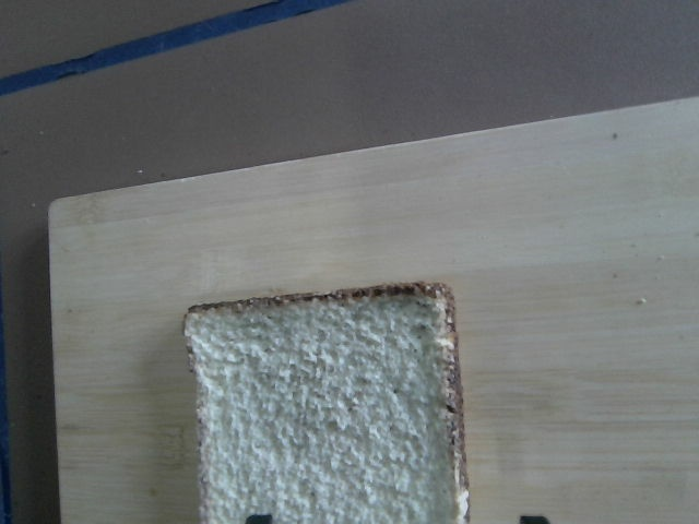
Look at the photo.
Question: How far away does the surface at (501, 45) sit from the point where this was shot? Answer in a sentence.
Answer: The picture puts the surface at (501, 45) at a depth of 21.0 cm.

Question: Please report the distance between the lens and the surface at (35, 69). Answer in a sentence.
Answer: Looking through the camera, the surface at (35, 69) is about 27.7 cm away.

Question: Work out how far the surface at (259, 159) is from the camera's viewpoint. Answer in a sentence.
Answer: Relative to the camera, the surface at (259, 159) sits at a depth of 23.6 cm.

